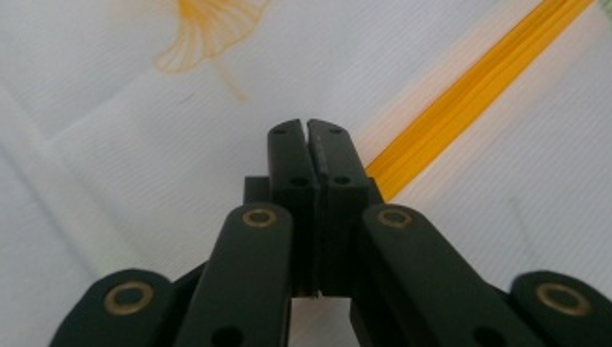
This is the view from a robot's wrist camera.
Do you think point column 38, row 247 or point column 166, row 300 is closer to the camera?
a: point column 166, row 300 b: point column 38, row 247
a
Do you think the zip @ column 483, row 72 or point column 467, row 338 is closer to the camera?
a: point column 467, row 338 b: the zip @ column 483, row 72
a
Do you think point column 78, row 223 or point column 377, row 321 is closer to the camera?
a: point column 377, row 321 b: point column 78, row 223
a
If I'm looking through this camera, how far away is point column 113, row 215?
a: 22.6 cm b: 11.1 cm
b
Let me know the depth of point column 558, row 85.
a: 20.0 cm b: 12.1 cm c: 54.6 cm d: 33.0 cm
b
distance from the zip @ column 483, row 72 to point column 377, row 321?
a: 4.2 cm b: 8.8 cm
b
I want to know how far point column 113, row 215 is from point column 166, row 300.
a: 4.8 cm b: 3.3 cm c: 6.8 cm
c
